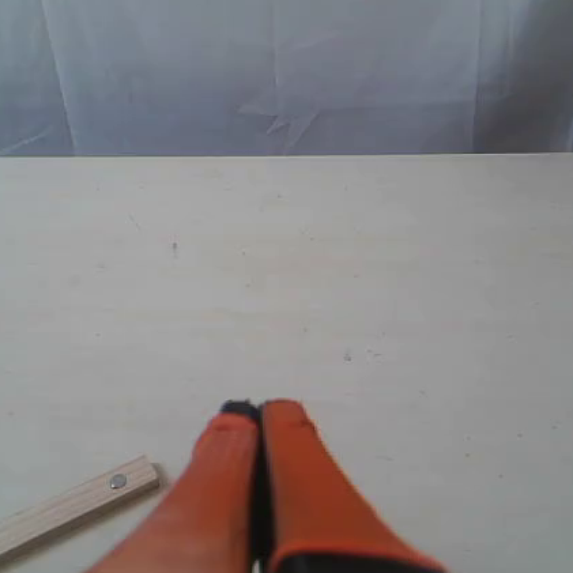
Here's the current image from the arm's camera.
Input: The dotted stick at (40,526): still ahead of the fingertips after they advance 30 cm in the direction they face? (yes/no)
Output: no
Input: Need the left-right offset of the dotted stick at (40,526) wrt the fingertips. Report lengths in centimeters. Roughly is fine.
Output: left by 10 cm
